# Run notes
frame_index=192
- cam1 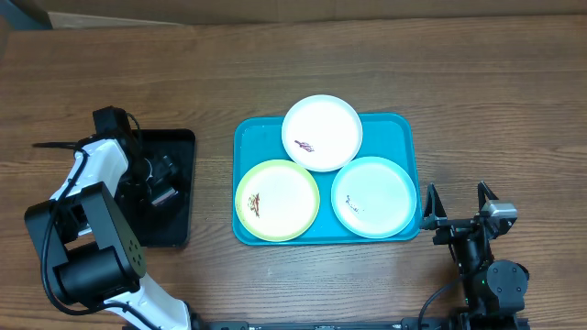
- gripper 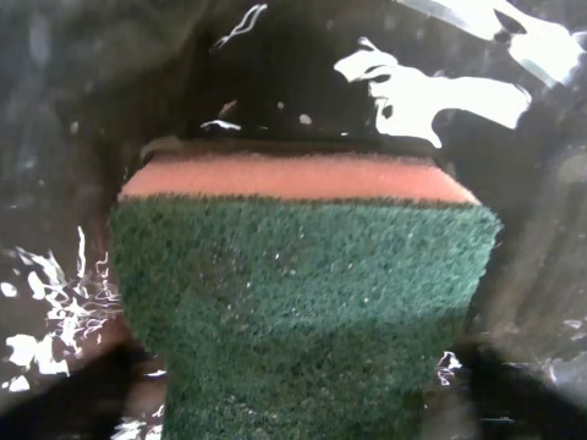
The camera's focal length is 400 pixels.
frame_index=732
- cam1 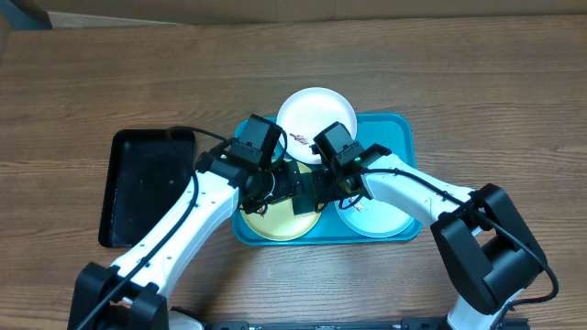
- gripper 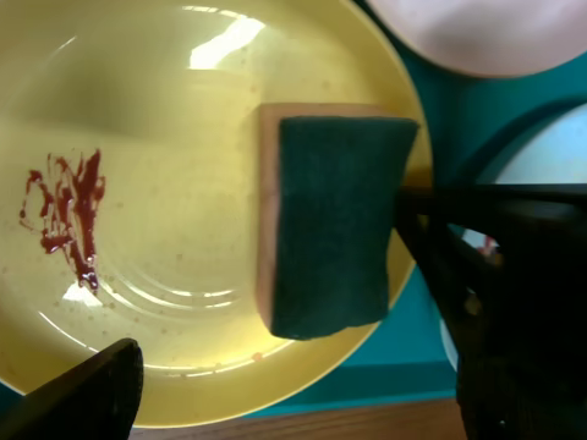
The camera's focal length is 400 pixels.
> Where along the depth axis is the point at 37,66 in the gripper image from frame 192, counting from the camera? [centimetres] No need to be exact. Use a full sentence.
The camera sees the point at 37,66 in the gripper image from frame 192 at a depth of 7 cm.
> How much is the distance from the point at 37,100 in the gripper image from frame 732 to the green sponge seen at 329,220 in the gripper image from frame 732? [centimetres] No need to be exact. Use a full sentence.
The Euclidean distance from the point at 37,100 in the gripper image from frame 732 to the green sponge seen at 329,220 in the gripper image from frame 732 measures 11 cm.
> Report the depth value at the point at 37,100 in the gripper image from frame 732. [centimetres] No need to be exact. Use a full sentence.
The range from the camera to the point at 37,100 in the gripper image from frame 732 is 13 cm.
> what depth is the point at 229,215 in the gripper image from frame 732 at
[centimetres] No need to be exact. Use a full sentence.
From the lens, the point at 229,215 in the gripper image from frame 732 is about 17 cm away.
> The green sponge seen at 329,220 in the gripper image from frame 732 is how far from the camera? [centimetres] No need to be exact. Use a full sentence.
The scene depth at the green sponge seen at 329,220 in the gripper image from frame 732 is 15 cm.
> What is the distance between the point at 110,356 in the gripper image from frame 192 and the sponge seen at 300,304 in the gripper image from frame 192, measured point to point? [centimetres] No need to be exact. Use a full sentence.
The Euclidean distance from the point at 110,356 in the gripper image from frame 192 to the sponge seen at 300,304 in the gripper image from frame 192 measures 4 cm.
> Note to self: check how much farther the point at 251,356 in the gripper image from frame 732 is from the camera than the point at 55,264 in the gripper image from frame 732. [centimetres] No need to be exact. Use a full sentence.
Compared with the point at 55,264 in the gripper image from frame 732, the point at 251,356 in the gripper image from frame 732 is farther from the lens by 4 cm.
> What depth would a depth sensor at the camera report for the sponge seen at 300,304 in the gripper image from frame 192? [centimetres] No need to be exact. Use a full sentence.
In camera coordinates, the sponge seen at 300,304 in the gripper image from frame 192 has a depth of 7 cm.
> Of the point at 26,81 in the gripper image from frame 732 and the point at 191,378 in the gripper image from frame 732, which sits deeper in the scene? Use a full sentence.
Depth comparison of the point at 26,81 in the gripper image from frame 732 and the point at 191,378 in the gripper image from frame 732: the farther is the point at 191,378 in the gripper image from frame 732.
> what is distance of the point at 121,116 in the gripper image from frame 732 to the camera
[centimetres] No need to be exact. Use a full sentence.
From where the picture was taken, the point at 121,116 in the gripper image from frame 732 is about 14 cm away.
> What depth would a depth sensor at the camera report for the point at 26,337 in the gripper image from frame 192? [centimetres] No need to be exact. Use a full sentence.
The z-distance from the camera to the point at 26,337 in the gripper image from frame 192 is 9 cm.
